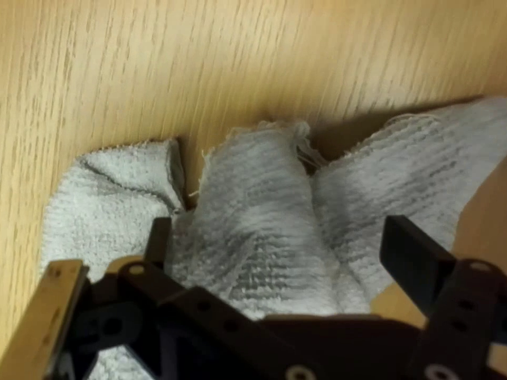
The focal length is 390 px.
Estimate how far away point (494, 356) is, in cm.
26.6
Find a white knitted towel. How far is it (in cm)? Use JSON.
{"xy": [277, 238], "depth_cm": 17.7}
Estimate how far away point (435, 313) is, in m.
0.089
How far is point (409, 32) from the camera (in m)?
0.212
